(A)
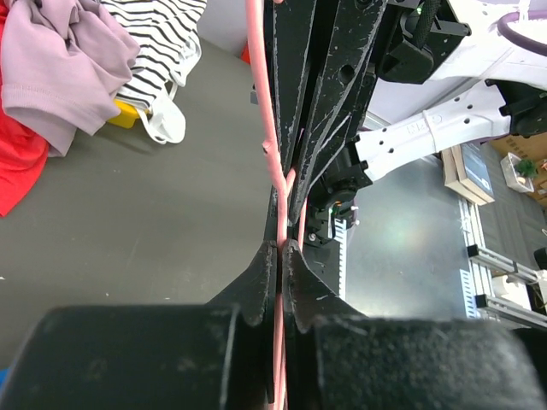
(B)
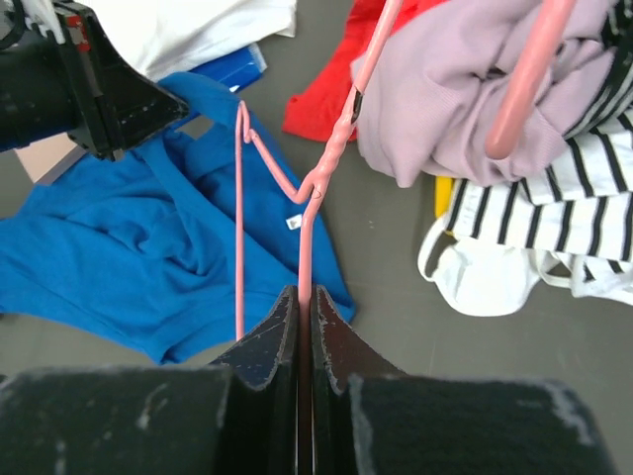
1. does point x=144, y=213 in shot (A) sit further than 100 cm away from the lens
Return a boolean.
false
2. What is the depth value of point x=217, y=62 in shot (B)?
Roughly 43.7 cm from the viewpoint.
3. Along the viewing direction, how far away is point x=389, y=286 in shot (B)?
That's 36.8 cm.
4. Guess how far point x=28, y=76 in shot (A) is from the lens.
It's 34.7 cm away.
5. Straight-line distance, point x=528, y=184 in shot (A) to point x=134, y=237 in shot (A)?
Looks like 375.0 cm.
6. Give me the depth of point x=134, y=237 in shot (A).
The depth is 44.5 cm.
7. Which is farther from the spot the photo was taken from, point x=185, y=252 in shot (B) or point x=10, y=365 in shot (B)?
It would be point x=10, y=365 in shot (B).
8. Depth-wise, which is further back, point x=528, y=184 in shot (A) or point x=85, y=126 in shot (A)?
Point x=528, y=184 in shot (A) lies farther out.
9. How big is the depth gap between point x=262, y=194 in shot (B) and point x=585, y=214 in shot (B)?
Estimated 12.5 cm.
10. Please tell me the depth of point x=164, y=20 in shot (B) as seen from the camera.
About 41.4 cm.
